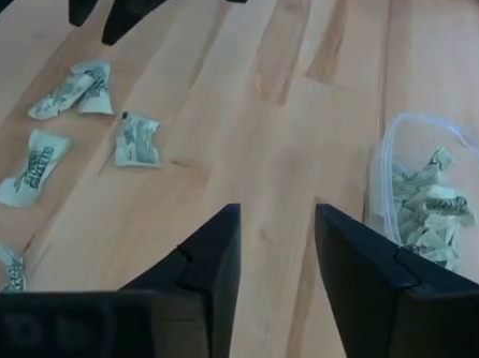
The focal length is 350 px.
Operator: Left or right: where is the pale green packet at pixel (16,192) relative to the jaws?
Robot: left
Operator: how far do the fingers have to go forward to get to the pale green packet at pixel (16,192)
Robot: about 0.118 metres
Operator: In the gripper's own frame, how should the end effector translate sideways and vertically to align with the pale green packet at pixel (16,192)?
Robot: 0.171 metres to the left / 0.046 metres down
